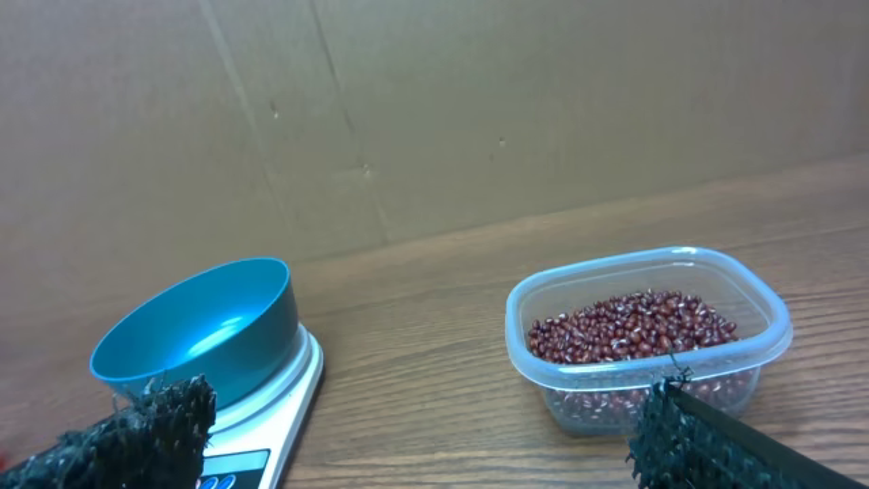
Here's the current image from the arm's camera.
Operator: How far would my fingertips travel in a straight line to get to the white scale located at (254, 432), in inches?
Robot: 12.0 in.
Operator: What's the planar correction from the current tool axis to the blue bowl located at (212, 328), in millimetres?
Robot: 224 mm to the left / 193 mm down.
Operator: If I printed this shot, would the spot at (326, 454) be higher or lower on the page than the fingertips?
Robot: Lower.
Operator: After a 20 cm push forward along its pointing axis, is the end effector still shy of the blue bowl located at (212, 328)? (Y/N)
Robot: Y.
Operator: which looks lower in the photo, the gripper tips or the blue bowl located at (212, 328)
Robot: The gripper tips.
